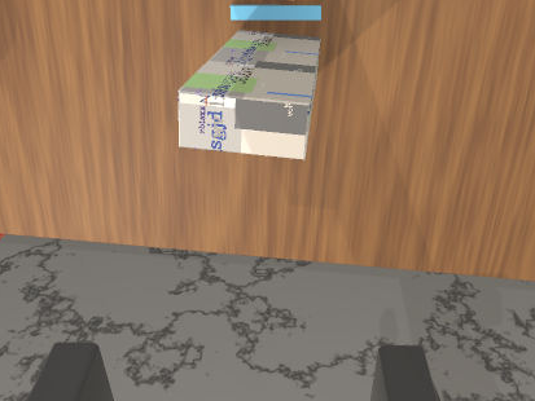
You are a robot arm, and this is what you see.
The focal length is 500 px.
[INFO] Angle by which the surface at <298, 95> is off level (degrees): 90
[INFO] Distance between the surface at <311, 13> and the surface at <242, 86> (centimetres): 13
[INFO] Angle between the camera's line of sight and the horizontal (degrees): 60
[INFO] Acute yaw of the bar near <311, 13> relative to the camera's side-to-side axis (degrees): 2
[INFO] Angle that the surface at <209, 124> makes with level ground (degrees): 0
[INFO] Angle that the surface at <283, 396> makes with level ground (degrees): 90
